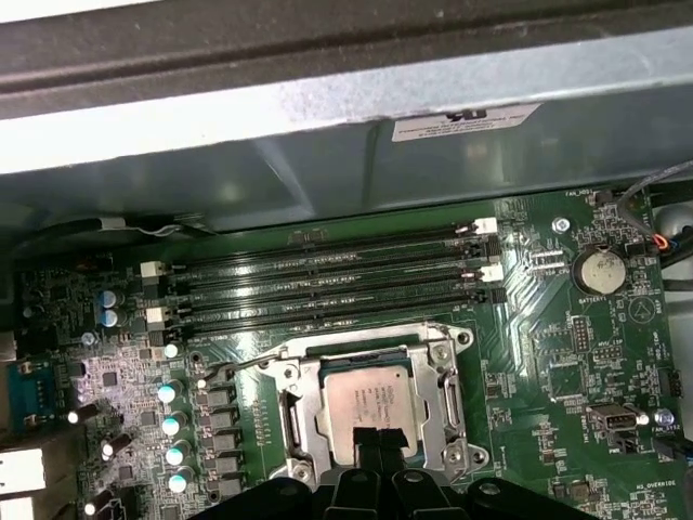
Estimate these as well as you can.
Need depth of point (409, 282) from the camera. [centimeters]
19.9
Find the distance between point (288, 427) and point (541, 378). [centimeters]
12.0
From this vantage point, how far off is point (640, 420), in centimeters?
18.5
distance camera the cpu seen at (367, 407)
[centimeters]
19.2
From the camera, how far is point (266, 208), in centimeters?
18.4
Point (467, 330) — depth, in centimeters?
19.9
